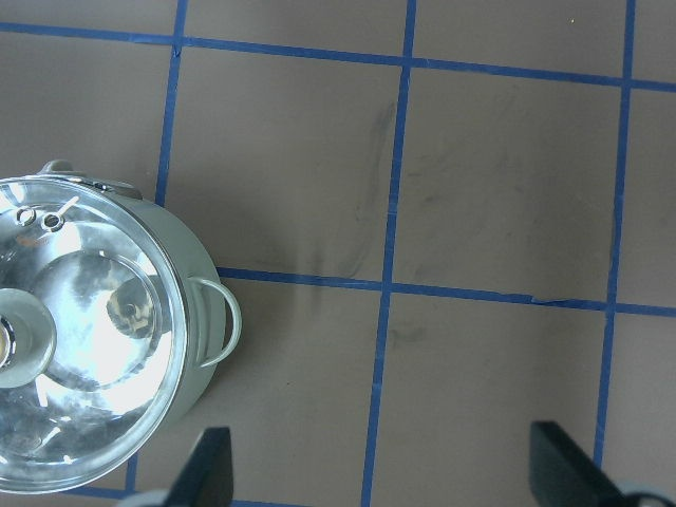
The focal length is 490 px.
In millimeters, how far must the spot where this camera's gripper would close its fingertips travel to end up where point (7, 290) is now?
301

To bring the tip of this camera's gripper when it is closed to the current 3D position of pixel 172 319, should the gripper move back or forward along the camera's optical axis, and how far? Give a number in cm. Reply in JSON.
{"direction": "forward", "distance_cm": 21.5}

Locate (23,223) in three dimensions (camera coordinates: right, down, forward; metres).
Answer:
(-0.263, -0.022, 0.400)

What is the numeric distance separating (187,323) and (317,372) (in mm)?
177

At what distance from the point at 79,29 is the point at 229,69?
0.164m

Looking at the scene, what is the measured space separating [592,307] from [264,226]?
0.352 metres

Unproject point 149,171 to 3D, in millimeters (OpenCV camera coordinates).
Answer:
(-202, -82, 507)

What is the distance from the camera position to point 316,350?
0.505 meters

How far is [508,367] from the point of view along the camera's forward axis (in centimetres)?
50.7

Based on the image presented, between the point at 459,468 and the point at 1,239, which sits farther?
the point at 459,468

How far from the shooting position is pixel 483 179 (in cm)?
51.1

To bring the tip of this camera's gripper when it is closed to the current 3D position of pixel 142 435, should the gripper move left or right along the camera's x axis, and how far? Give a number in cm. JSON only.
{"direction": "left", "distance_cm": 16.5}

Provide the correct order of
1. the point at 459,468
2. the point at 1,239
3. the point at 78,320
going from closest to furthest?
the point at 1,239
the point at 78,320
the point at 459,468

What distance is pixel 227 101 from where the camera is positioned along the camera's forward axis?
51.0 centimetres

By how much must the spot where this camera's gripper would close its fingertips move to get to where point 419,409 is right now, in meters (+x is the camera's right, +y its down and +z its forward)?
(0.068, 0.104, 0.345)

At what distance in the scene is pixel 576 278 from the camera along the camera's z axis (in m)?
0.509

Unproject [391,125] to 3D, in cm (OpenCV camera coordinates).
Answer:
(4.9, -13.1, 51.1)

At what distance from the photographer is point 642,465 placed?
50.6 cm

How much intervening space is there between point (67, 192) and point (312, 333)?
257mm

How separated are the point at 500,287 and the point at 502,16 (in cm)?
28.7

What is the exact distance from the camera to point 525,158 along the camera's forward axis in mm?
512

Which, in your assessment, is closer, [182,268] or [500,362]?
[182,268]

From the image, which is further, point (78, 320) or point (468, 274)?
point (468, 274)

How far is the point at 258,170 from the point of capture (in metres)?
0.509

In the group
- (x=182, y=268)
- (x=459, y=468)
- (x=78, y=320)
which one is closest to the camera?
(x=182, y=268)

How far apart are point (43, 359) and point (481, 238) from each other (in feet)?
1.314

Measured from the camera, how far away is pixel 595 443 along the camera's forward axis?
506 millimetres
